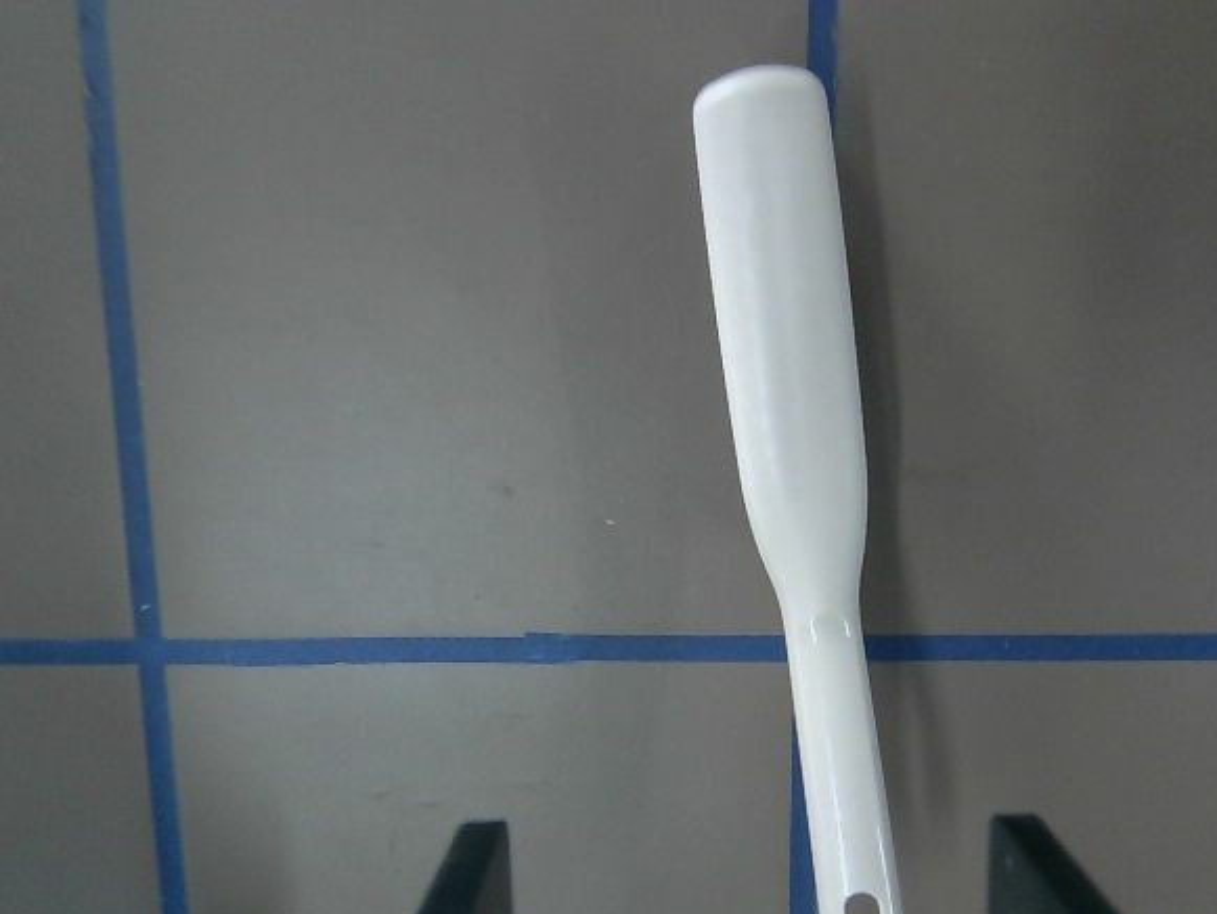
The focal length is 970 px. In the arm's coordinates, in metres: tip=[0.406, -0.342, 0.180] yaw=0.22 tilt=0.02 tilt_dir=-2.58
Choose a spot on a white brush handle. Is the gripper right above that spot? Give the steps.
White brush handle: pixel (761, 120)
Where the gripper would land: (718, 613)
Gap right in the picture: about 0.012 m
Gap up in the picture: about 0.154 m
Picture right, in the arm's axes = (cos(yaw), sin(yaw)) = (cos(0.22), sin(0.22)) = (0.976, 0.218)
Picture up, in the arm's axes = (-sin(yaw), cos(yaw)) = (-0.218, 0.976)
Move = gap right * picture right + gap up * picture up = 0.012 * (0.976, 0.218) + 0.154 * (-0.218, 0.976) = (-0.022, 0.153) m
Target = tip + move = (0.406, -0.342) + (-0.022, 0.153) = (0.384, -0.189) m
Length of the move = sqrt((-0.022)^2 + 0.153^2) = 0.155 m
Lined up (within 0.02 m)? 0.155 >= 0.02, so no
